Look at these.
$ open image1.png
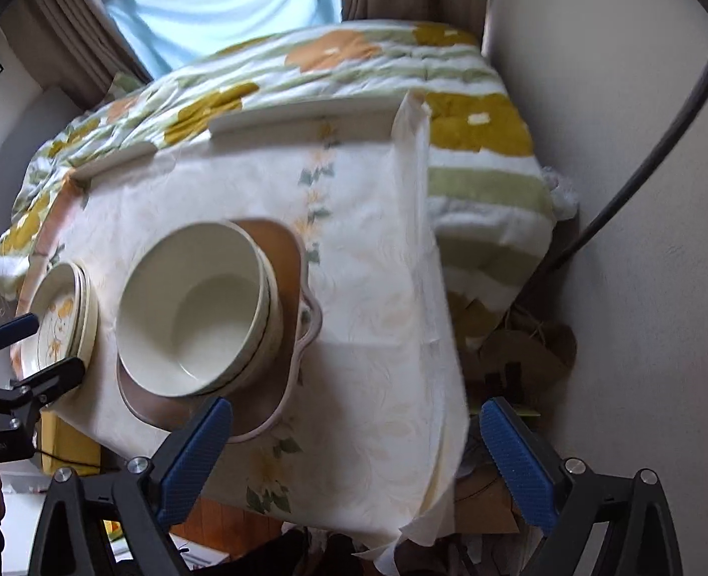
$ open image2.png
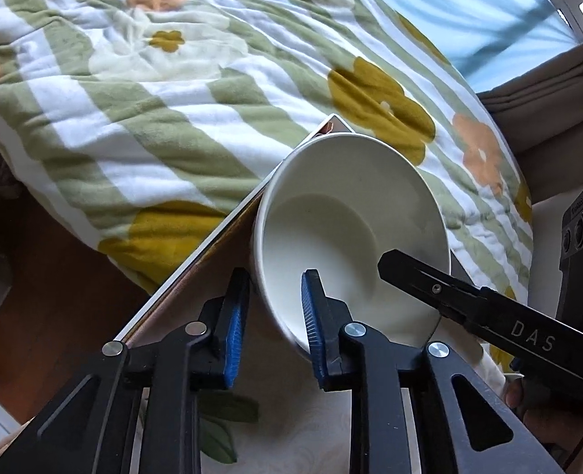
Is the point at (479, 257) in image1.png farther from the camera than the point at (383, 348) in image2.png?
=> Yes.
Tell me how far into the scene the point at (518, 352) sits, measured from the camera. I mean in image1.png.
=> About 0.623 meters.
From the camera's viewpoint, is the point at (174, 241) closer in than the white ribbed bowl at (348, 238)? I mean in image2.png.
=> No.
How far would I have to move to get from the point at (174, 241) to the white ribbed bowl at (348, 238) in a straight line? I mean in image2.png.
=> About 0.227 meters.
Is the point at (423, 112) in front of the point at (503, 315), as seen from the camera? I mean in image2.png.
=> No.
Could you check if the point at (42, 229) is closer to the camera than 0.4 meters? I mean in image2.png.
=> No.
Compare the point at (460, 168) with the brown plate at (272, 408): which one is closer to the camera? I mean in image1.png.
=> The brown plate at (272, 408).
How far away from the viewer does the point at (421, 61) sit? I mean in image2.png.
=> About 0.616 meters.
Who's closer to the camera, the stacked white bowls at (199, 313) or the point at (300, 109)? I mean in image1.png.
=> The stacked white bowls at (199, 313).
